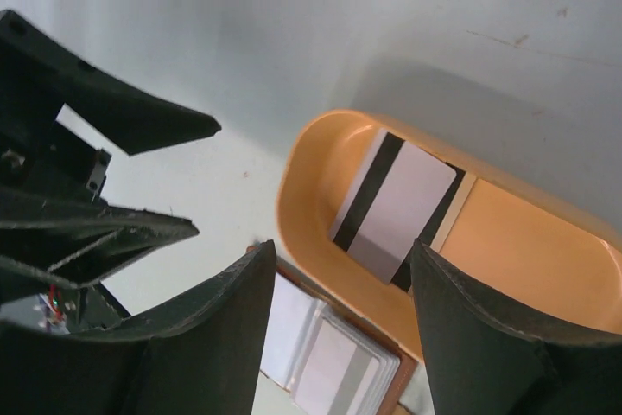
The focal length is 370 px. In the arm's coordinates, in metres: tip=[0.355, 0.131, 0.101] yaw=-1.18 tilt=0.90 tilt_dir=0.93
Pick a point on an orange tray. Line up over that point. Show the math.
Orange tray: at (542, 251)
Where the gripper would land: (418, 218)
Gap right in the picture: about 0.066 m
Gap up in the picture: about -0.011 m
Picture right, in the arm's axes = (cos(yaw), sin(yaw)) = (cos(-1.18), sin(-1.18)) = (0.381, -0.925)
Picture up, in the arm's axes = (-sin(yaw), cos(yaw)) = (0.925, 0.381)
Move = gap right * picture right + gap up * picture up = 0.066 * (0.381, -0.925) + (-0.011) * (0.925, 0.381) = (0.015, -0.065) m
Target = tip + move = (0.355, 0.131) + (0.015, -0.065) = (0.370, 0.066) m
Length of the move = sqrt(0.015^2 + (-0.065)^2) = 0.067 m
Lined up to begin with (within 0.02 m)? 0.067 >= 0.02, so no
